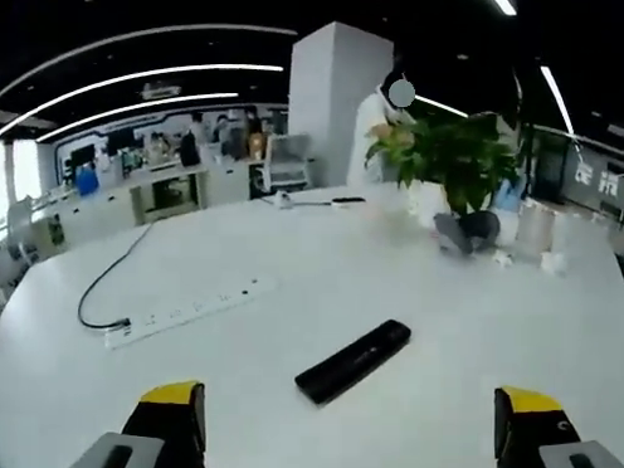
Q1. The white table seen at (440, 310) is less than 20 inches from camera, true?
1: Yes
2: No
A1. 1

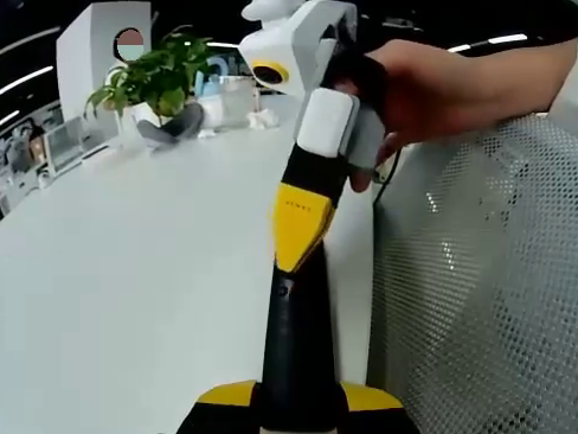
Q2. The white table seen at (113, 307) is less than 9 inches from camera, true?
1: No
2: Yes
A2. 2

